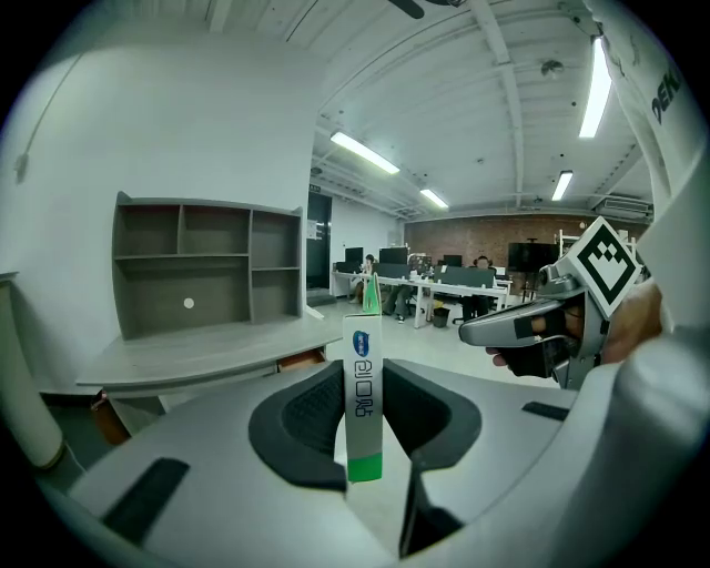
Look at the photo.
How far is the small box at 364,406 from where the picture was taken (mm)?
91mm
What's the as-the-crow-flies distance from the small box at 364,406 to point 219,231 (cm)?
92.8cm
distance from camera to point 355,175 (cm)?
292.8cm
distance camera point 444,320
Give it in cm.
252.8cm
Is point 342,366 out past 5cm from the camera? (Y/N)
Y
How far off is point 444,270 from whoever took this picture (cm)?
217.7cm
